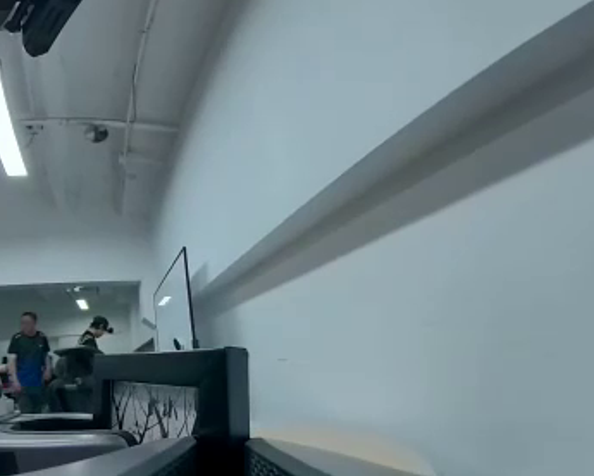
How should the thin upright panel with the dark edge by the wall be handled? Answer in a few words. Gently, holding it by its edges.
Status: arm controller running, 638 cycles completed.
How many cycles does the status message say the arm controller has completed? The arm controller has completed 638 cycles.
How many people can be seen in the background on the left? Two people can be seen there.
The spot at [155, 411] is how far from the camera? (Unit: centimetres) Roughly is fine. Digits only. 9
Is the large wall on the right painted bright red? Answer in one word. No
